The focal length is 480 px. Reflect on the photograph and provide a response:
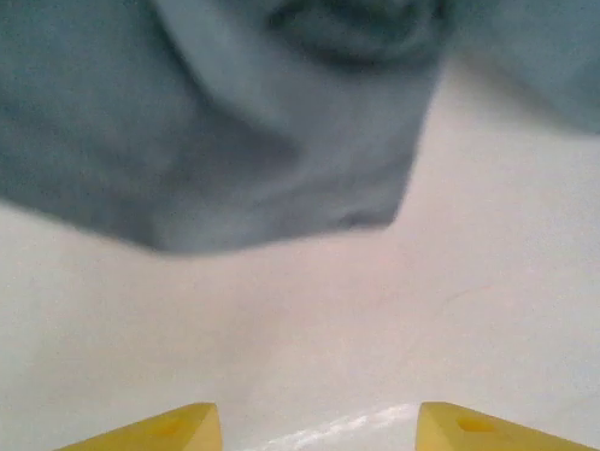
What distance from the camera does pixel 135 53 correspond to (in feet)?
0.456

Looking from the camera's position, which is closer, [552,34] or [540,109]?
[552,34]

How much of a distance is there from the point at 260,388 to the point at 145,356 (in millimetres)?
37

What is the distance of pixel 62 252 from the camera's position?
0.132 metres

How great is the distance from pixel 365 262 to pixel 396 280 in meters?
0.014

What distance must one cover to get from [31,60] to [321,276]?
0.103 metres

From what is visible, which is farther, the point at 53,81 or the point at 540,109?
the point at 540,109

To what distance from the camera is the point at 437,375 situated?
17.0 centimetres

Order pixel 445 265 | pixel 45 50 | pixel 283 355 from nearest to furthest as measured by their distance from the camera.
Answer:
pixel 45 50 → pixel 283 355 → pixel 445 265

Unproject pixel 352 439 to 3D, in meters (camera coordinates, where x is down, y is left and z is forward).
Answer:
(0.073, -0.018, 0.158)

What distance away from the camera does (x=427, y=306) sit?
0.170 metres

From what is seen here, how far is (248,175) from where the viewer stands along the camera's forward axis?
0.147 m

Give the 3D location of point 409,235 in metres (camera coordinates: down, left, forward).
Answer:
(0.004, -0.039, 0.169)

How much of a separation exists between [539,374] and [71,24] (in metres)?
0.205

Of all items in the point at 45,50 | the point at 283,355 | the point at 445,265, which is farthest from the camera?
the point at 445,265

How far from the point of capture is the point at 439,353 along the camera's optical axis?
0.171 meters

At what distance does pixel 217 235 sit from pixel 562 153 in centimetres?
14.7

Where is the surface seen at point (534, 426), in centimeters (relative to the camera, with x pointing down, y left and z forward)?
(8.2, -9.6, 18.5)

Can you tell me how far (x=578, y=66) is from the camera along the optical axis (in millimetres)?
162

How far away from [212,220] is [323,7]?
0.240 feet

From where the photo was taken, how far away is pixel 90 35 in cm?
13.5

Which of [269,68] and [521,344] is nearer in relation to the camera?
[269,68]

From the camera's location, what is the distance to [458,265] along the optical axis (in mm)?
175
